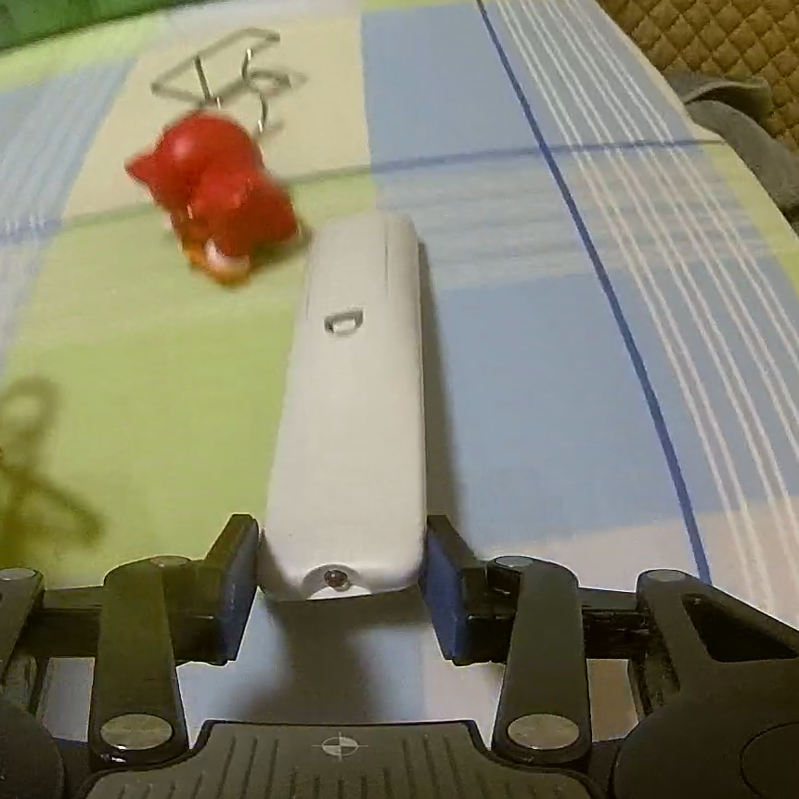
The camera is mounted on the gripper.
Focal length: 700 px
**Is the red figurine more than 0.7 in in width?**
Yes.

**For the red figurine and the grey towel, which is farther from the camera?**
The grey towel.

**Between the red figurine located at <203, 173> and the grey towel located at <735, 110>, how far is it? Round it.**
Around 21 in.

